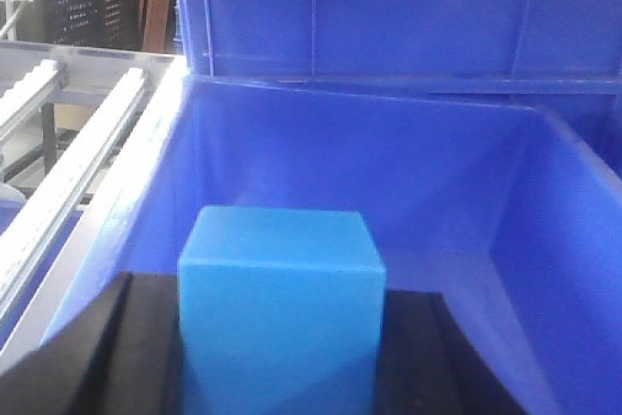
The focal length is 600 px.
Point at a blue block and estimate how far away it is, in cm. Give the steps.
Pixel: (282, 287)
Endpoints: (181, 321), (378, 330)
Size in pixels = sqrt((378 - 181)^2 + (330 - 321)^2) = 197 px
True size: about 3.3 cm
Distance = focal length * true size / size in pixels = 600 * 3.3 / 197 = 10.1 cm
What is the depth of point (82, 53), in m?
1.05
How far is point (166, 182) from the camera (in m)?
0.45
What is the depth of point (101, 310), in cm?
10.0
